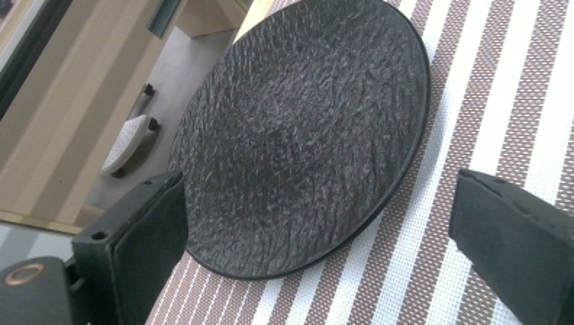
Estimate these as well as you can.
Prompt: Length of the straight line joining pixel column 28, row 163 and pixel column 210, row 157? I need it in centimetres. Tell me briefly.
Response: I get 105.7 cm.

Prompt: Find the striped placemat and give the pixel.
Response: column 441, row 232

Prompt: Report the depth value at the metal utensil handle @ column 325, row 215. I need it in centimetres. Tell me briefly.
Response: I'd need a view that shows the metal utensil handle, and this one doesn't.

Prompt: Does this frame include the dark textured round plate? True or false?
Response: True

